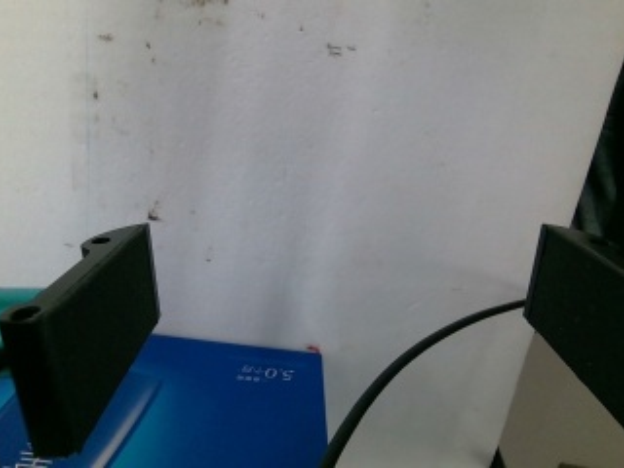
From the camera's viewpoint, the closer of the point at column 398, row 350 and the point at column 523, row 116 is the point at column 523, row 116.
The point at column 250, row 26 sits 0.23 m from the camera.
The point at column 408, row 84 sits 0.24 m from the camera.
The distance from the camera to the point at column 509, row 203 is 0.26 m.
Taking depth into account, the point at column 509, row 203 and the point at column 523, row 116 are 0.05 m apart.
